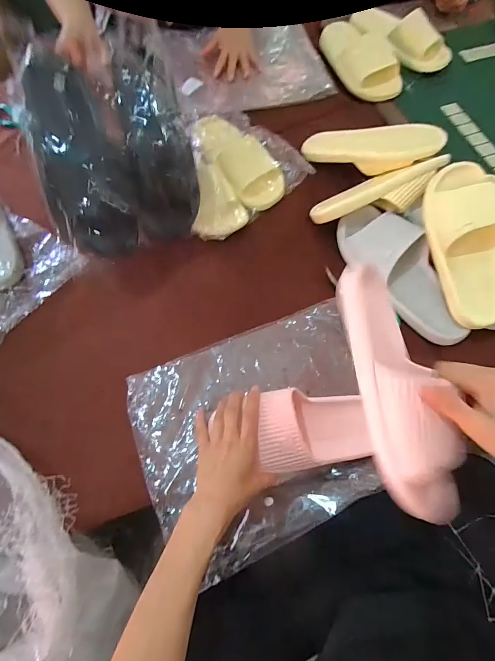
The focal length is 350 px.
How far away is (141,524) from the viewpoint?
52.5 centimetres

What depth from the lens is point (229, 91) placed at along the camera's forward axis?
2.622 feet

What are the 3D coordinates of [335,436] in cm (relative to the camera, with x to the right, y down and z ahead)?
(12.4, 14.8, 49.1)

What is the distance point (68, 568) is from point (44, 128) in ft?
1.812

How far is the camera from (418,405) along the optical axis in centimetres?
31.3

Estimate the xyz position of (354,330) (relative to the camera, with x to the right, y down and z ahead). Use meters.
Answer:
(0.106, 0.000, 0.346)

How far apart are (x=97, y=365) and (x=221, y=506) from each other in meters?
0.339

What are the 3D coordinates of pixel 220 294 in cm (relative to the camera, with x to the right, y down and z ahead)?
(-4.9, -6.6, 64.0)

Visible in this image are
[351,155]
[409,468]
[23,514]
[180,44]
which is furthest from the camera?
[180,44]

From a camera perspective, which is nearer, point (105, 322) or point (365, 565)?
point (365, 565)

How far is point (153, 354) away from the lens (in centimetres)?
63.5

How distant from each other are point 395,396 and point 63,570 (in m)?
0.409

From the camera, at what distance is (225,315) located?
25.32 inches

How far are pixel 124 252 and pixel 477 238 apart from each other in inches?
20.54

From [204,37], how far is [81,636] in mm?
1220

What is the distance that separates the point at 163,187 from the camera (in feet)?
1.719

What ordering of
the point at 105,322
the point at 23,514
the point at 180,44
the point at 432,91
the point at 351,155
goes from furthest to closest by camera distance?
the point at 180,44, the point at 432,91, the point at 351,155, the point at 105,322, the point at 23,514

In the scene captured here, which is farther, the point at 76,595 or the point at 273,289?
the point at 273,289

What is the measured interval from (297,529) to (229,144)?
2.217ft

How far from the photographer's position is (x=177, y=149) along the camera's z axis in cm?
51.7

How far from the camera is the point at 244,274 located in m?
0.631

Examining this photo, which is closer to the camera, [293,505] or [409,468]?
[409,468]

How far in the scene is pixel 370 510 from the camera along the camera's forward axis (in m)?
0.526
